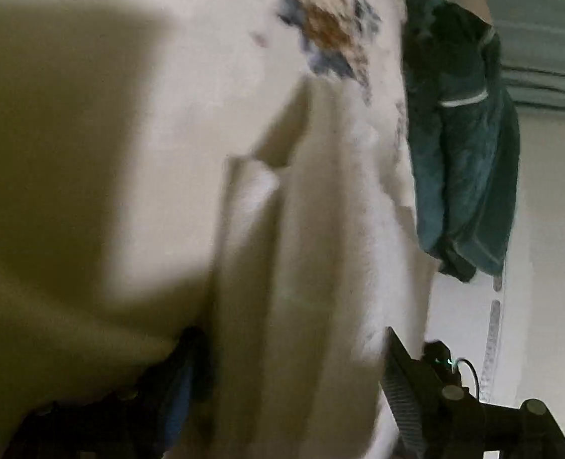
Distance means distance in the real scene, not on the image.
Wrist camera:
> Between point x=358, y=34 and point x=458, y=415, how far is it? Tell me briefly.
approx 11 inches
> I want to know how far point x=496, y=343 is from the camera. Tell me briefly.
I'd estimate 33 inches.
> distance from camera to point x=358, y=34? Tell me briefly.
The camera is 9 inches from point x=358, y=34.
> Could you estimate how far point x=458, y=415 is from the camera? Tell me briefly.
Close to 2 inches.
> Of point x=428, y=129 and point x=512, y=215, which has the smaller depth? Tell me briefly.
I'd say point x=428, y=129.
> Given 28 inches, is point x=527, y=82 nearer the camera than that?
No
